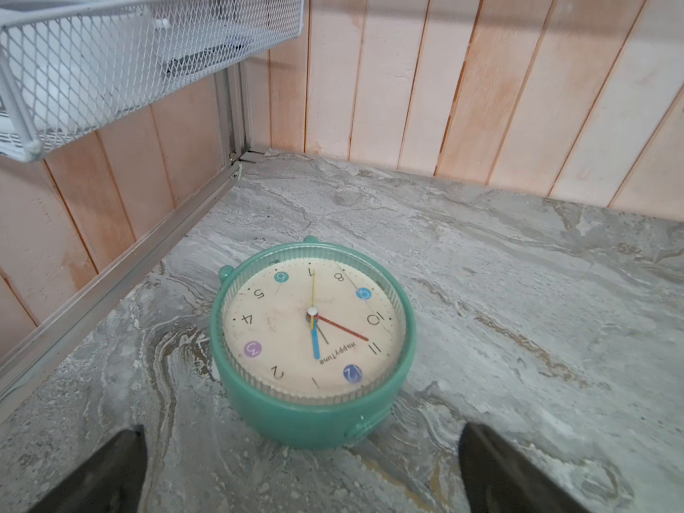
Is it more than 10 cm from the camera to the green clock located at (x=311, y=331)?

yep

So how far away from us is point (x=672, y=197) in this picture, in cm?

41.7 cm

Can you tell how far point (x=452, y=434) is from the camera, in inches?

7.7 in

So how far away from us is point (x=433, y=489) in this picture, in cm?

17.5 cm

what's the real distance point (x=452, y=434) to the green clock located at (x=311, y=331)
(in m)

0.095 m

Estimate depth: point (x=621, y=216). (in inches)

15.0 in

